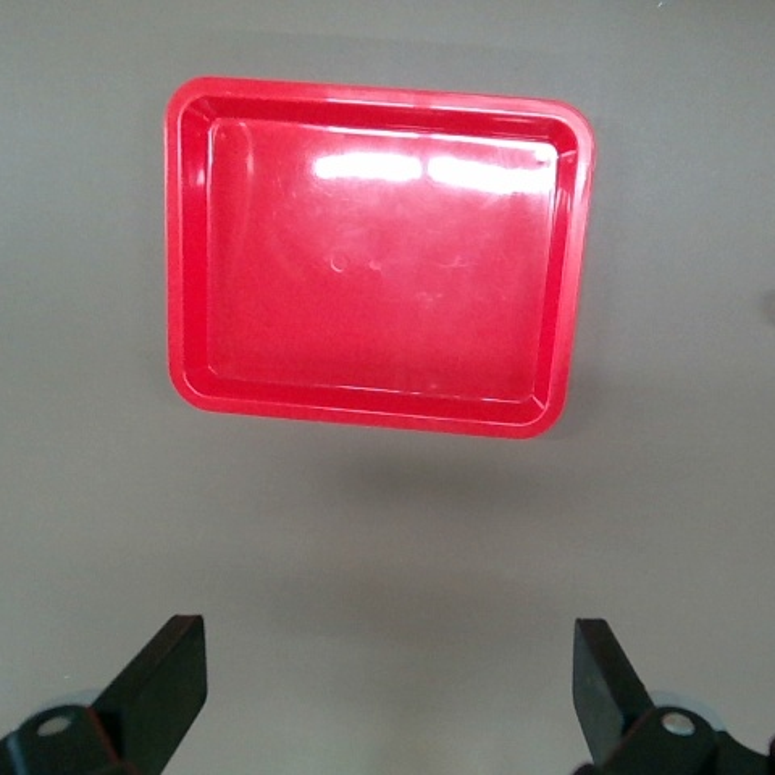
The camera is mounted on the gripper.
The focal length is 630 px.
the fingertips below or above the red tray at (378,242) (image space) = Below.
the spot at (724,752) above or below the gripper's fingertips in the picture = Below.
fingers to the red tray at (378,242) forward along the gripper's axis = 36.8 cm.
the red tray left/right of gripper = Left.
